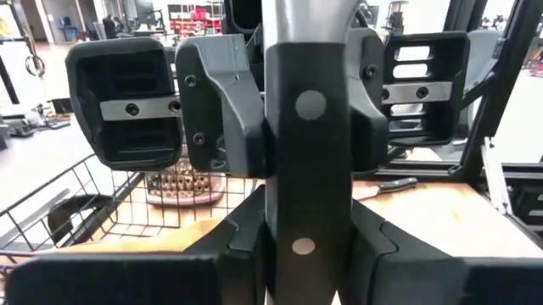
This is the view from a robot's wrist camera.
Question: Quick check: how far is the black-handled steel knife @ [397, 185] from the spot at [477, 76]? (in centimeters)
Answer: The spot at [477, 76] lies at a distance from the black-handled steel knife @ [397, 185] of about 27.6 cm.

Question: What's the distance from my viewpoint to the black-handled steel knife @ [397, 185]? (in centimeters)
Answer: The estimated depth of the black-handled steel knife @ [397, 185] from the camera is 63.2 cm.

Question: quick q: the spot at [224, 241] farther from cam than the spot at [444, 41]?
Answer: no

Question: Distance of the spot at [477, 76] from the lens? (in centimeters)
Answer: The spot at [477, 76] is at a depth of 55.9 cm.

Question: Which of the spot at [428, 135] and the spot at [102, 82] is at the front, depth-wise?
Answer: In the comparison between the spot at [428, 135] and the spot at [102, 82], the closer to the camera is the spot at [102, 82].

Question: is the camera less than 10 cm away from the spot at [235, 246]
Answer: yes

